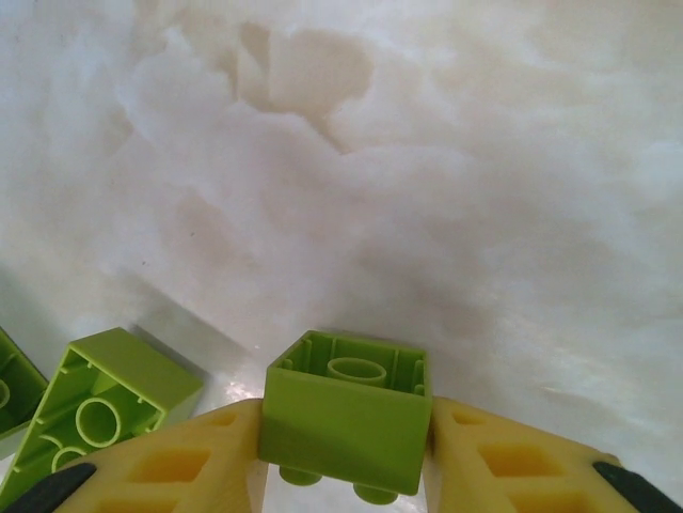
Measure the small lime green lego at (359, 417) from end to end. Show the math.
Real size ≈ 3.1 cm
Edge pixels: (264, 400), (427, 429)
Size in pixels = √((427 − 264)² + (429 − 400)²) = 166 px
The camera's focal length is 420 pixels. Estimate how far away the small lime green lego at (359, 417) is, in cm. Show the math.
Depth = focal length × real size / size in pixels = 420 × 3.1 / 166 = 7.8 cm
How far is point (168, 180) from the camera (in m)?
0.123
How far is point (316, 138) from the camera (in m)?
0.114
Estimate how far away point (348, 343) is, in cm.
10.6
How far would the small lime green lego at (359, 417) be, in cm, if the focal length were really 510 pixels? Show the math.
Depth = focal length × real size / size in pixels = 510 × 3.1 / 166 = 9.5 cm
